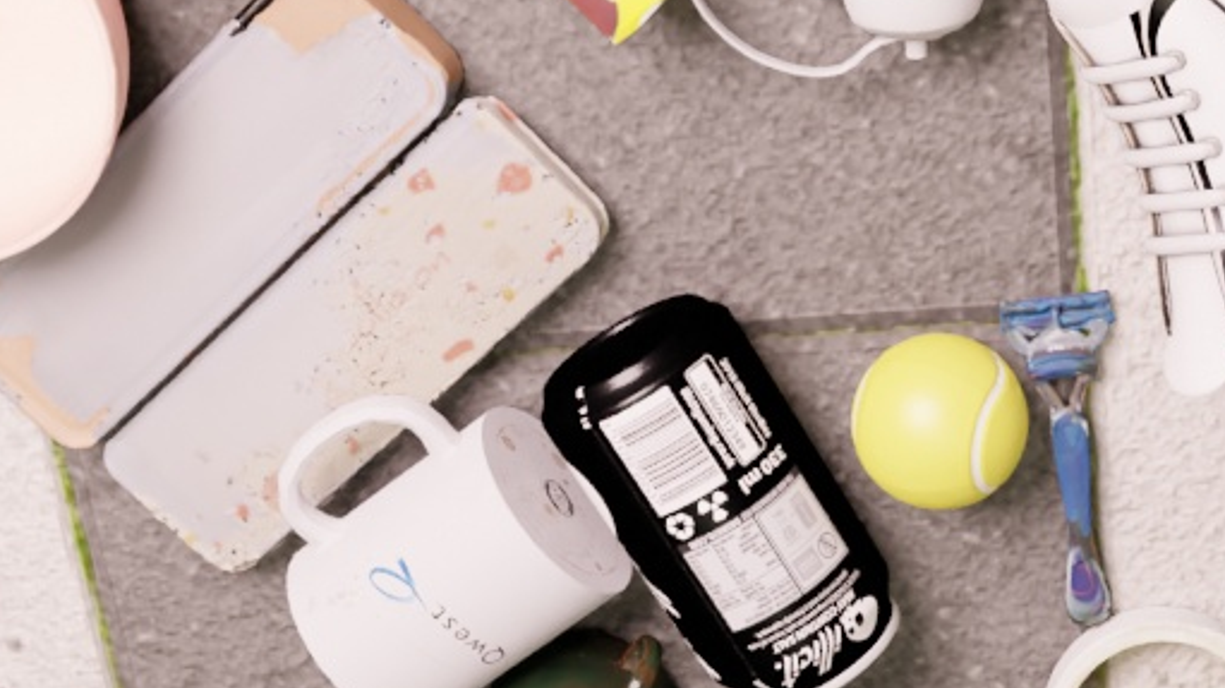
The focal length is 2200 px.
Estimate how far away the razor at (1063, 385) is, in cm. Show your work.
Opposite edges: (1033, 297), (1103, 621)
Actual size parallel to the image plane: about 12.7 cm
Apparent size = sqrt((1103 - 1033)^2 + (621 - 297)^2) = 331 px
Distance from the camera = focal length * actual size / apparent size = 2200 * 12.7 / 331 = 84.4 cm
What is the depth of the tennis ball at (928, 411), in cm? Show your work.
Opposite edges: (849, 420), (1030, 420)
Actual size parallel to the image plane: about 6.7 cm
Apparent size = 1030 - 849 = 181 px
Distance from the camera = focal length * actual size / apparent size = 2200 * 6.7 / 181 = 81.4 cm
